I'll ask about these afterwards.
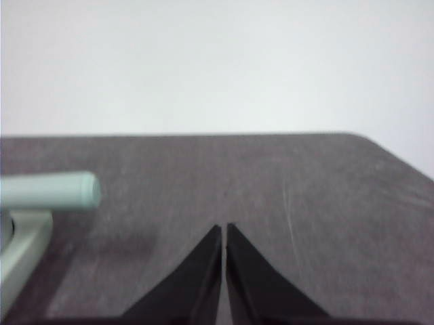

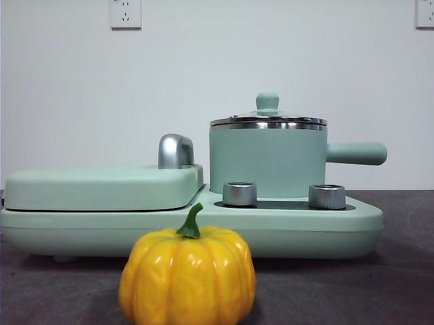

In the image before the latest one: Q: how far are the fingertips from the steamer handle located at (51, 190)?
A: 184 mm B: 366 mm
A
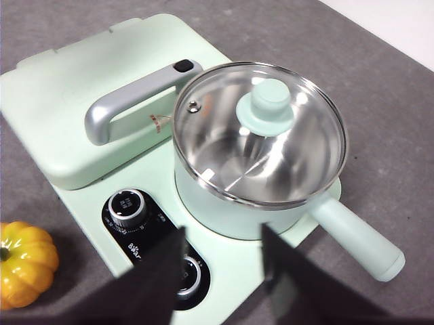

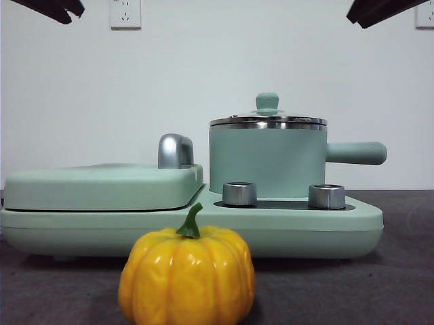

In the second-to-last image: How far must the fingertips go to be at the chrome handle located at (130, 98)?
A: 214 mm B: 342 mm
A
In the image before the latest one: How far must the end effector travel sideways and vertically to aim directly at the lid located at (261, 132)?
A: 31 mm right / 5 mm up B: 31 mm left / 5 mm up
A
